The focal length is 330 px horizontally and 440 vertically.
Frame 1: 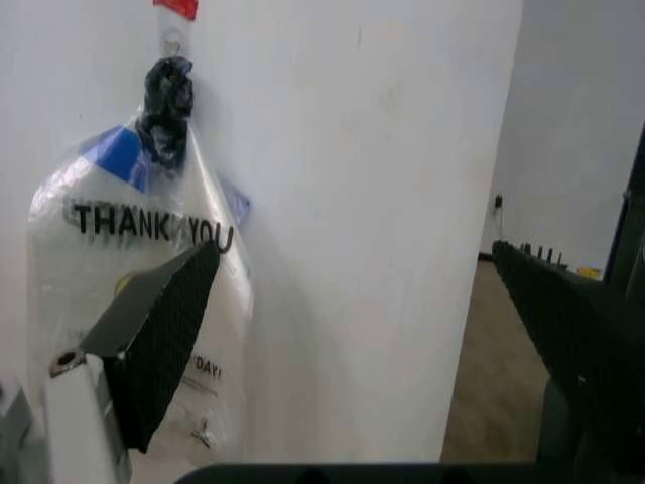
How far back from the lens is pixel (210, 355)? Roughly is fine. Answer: 0.46 m.
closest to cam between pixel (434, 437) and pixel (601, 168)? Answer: Pixel (434, 437).
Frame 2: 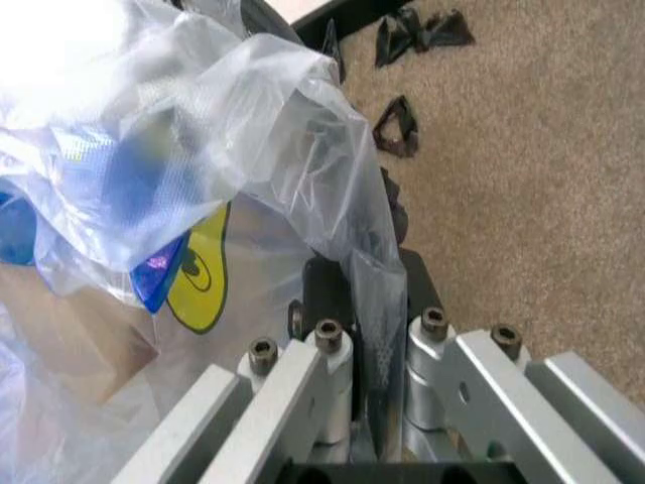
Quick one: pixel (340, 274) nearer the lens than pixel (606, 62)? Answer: Yes.
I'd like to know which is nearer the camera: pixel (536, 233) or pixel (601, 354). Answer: Pixel (601, 354).
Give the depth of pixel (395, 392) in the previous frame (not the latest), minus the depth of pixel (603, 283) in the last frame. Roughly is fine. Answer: 0.29 m.
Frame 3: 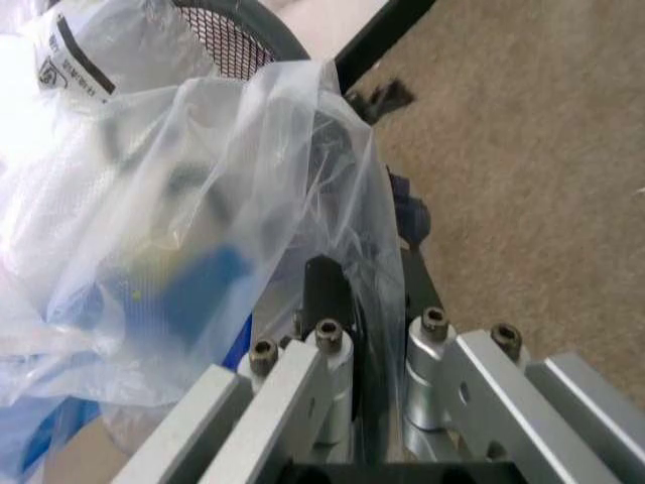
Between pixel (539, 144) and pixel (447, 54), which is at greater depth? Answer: Pixel (447, 54).
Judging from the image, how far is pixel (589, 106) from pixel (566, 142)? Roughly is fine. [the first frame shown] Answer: 0.24 m.
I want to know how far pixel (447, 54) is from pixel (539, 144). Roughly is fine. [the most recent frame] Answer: 0.15 m.
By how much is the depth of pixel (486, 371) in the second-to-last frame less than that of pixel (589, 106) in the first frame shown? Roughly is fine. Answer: 2.47 m.
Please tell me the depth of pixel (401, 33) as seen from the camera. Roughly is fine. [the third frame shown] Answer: 0.47 m.
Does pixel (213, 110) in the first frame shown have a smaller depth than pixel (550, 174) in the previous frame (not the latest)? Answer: No.
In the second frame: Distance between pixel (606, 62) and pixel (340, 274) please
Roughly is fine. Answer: 0.40 m.
